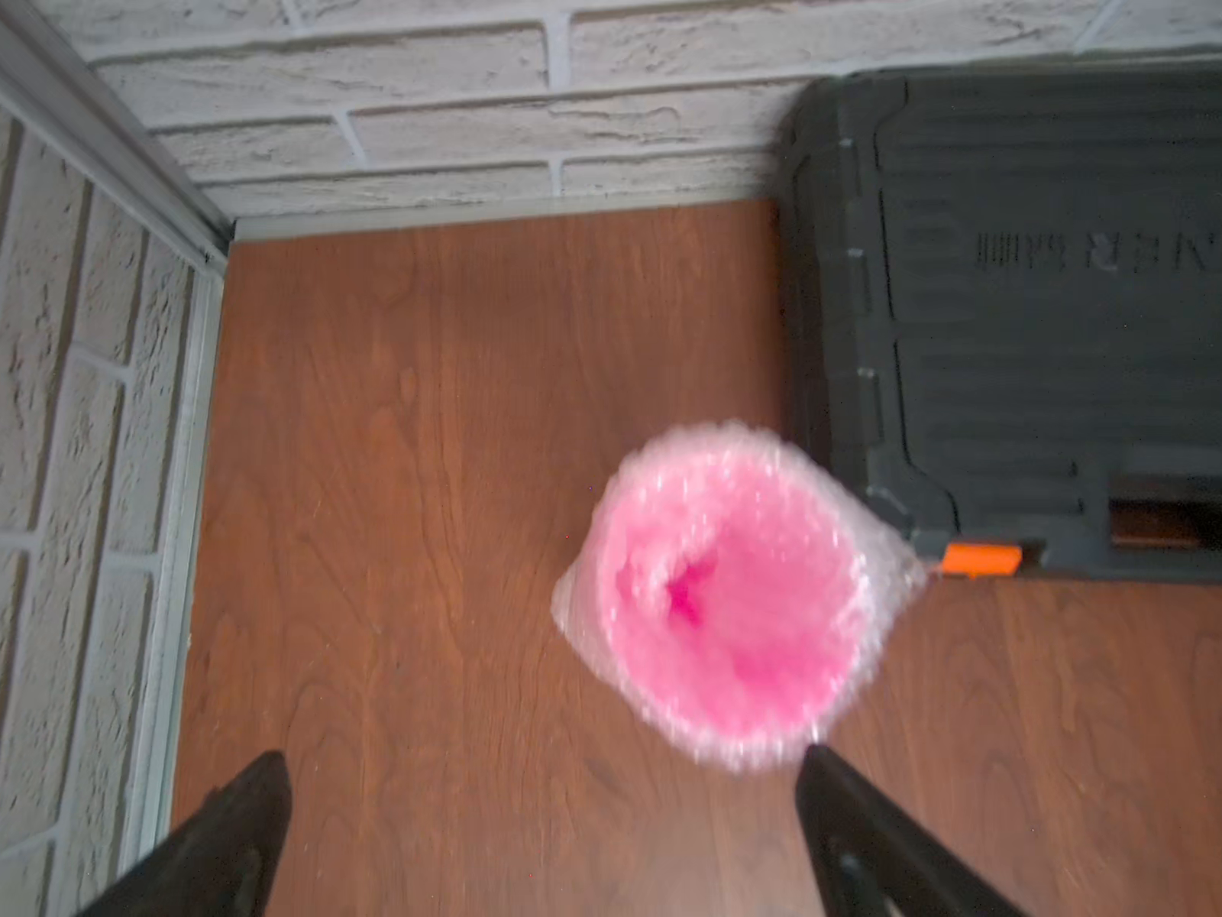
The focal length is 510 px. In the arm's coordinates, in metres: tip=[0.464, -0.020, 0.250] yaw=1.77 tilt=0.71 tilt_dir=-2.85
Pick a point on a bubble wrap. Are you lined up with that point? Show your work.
Bubble wrap: pixel (735, 587)
Going straight down, the gripper lands at: (580, 649)
Gap right in the image: about 0.061 m
Gap up in the image: about 0.033 m
Image right, in the arm's axes = (cos(yaw), sin(yaw)) = (cos(1.77), sin(1.77)) = (-0.198, 0.980)
Image up, in the arm's axes = (-sin(yaw), cos(yaw)) = (-0.980, -0.198)
Move = gap right * image right + gap up * image up = 0.061 * (-0.198, 0.980) + 0.033 * (-0.980, -0.198) = (-0.044, 0.053) m
Goal = tip + move = (0.464, -0.020) + (-0.044, 0.053) = (0.420, 0.033) m
Length of the move = sqrt((-0.044)^2 + 0.053^2) = 0.069 m
Lined up (within 0.02 m)? 0.069 >= 0.02, so no
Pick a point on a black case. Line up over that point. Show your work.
Black case: pixel (1041, 227)
Going straight down, the gripper lands at: (580, 649)
Gap right in the image: about 0.257 m
Gap up in the image: about 0.214 m
Image right, in the arm's axes = (cos(yaw), sin(yaw)) = (cos(1.77), sin(1.77)) = (-0.198, 0.980)
Image up, in the arm's axes = (-sin(yaw), cos(yaw)) = (-0.980, -0.198)
Move = gap right * image right + gap up * image up = 0.257 * (-0.198, 0.980) + 0.214 * (-0.980, -0.198) = (-0.261, 0.209) m
Goal = tip + move = (0.464, -0.020) + (-0.261, 0.209) = (0.203, 0.189) m
Length of the move = sqrt((-0.261)^2 + 0.209^2) = 0.334 m
Already lined up (within 0.02 m)? 0.334 >= 0.02, so no
